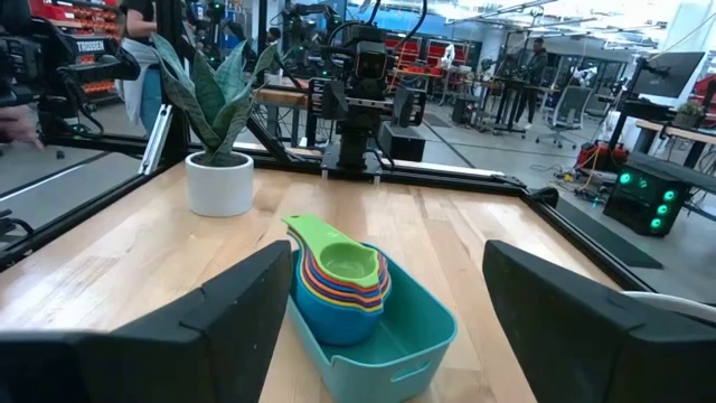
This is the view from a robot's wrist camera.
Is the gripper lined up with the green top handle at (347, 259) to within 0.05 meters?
no
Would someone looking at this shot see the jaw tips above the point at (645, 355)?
yes
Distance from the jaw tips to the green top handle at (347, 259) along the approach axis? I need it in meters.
0.192 meters
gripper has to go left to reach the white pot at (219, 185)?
yes
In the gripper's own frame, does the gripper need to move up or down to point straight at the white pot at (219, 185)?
down
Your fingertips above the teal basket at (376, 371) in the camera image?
yes
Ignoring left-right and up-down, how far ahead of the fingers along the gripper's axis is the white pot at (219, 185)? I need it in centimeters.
38.2 centimeters
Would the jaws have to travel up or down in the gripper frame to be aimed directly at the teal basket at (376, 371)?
down
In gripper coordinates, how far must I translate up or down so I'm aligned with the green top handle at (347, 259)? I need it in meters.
down by 0.107 meters
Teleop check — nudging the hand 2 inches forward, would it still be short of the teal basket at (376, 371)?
yes
